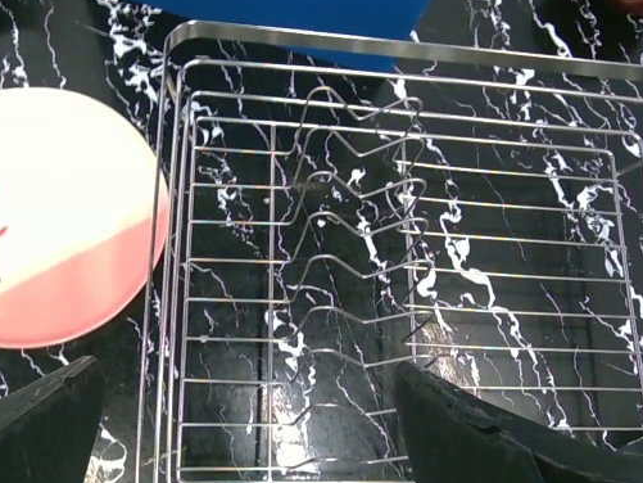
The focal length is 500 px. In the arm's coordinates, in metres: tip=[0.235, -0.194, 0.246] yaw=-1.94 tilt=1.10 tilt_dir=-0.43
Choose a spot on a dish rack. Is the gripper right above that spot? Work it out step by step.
Dish rack: at (367, 224)
Spot straight below the gripper: (216, 404)
Gap right in the picture ≈ 0.122 m
Gap up in the picture ≈ 0.150 m
Picture right, in the arm's axes = (cos(yaw), sin(yaw)) = (cos(-1.94), sin(-1.94)) = (-0.361, -0.933)
Picture up, in the arm's axes = (-sin(yaw), cos(yaw)) = (0.933, -0.361)
Move = gap right × picture right + gap up × picture up = 0.122 × (-0.361, -0.933) + 0.150 × (0.933, -0.361) = (0.096, -0.168) m
New position = tip + move = (0.235, -0.194) + (0.096, -0.168) = (0.331, -0.362) m
Distance to move = √(0.096² + (-0.168)²) = 0.193 m
Lined up (within 0.02 m)? 0.193 ≥ 0.02, so no
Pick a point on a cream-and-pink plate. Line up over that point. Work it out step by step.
Cream-and-pink plate: at (17, 208)
Spot straight below the gripper: (216, 404)
Gap right in the picture ≈ -0.158 m
Gap up in the picture ≈ 0.145 m
Picture right, in the arm's axes = (cos(yaw), sin(yaw)) = (cos(-1.94), sin(-1.94)) = (-0.361, -0.933)
Picture up, in the arm's axes = (-sin(yaw), cos(yaw)) = (0.933, -0.361)
Move = gap right × picture right + gap up × picture up = -0.158 × (-0.361, -0.933) + 0.145 × (0.933, -0.361) = (0.192, 0.095) m
New position = tip + move = (0.235, -0.194) + (0.192, 0.095) = (0.427, -0.099) m
Distance to move = √(0.192² + 0.095²) = 0.214 m
Lined up before the move (within 0.02 m)? 0.214 ≥ 0.02, so no
